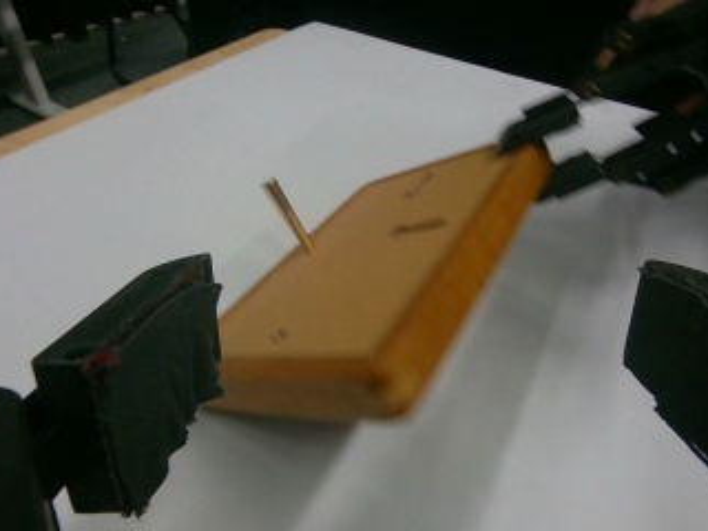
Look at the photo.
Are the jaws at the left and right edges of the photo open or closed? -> Open, with a wide gap.
Depth estimate for the spot at pixel (262, 377), please. -> 16.8 cm.
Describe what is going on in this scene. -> A tan, board-like object with orange-brown sides is tilted above a white surface, with a thin metallic stand or peg sticking out of it. A dark gripper at the upper right appears to hold its far corner, while another pair of dark jaws frames the view from the left and right.
In this photo, does the spot at pixel (494, 328) lie less than 20 cm from the point the shot was taken from? Yes or no? -> No.
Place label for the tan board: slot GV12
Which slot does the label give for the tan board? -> The label gives slot GV12 for the tan board.
Nearer to camera: the block located at (386, 299), or the spot at pixel (182, 275)? -> The spot at pixel (182, 275).
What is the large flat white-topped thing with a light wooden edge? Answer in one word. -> Table
